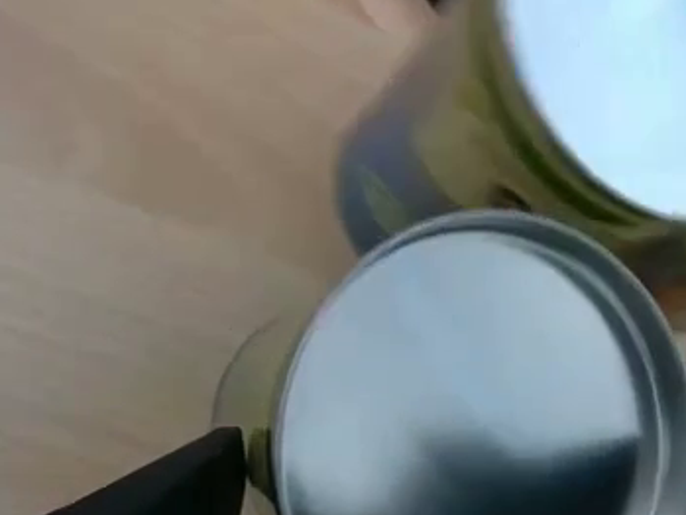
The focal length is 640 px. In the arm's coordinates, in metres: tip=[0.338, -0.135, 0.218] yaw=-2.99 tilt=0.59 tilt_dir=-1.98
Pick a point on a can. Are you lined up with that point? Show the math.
Can: at (468, 447)
Going straight down, the gripper lands at: (477, 449)
Gap right in the image ≈ -0.004 m
Gap up in the image ≈ 0.001 m
Image right, in the arm's axes = (cos(yaw), sin(yaw)) = (cos(-2.99), sin(-2.99)) = (-0.989, -0.151)
Image up, in the arm's axes = (-sin(yaw), cos(yaw)) = (0.151, -0.989)
Move = gap right × image right + gap up × image up = -0.004 × (-0.989, -0.151) + 0.001 × (0.151, -0.989) = (0.004, 0.000) m
Goal = tip + move = (0.338, -0.135) + (0.004, 0.000) = (0.342, -0.135) m
Distance to move = √(0.004² + 0.000²) = 0.004 m
Lined up (within 0.02 m)? 0.004 < 0.02, so yes
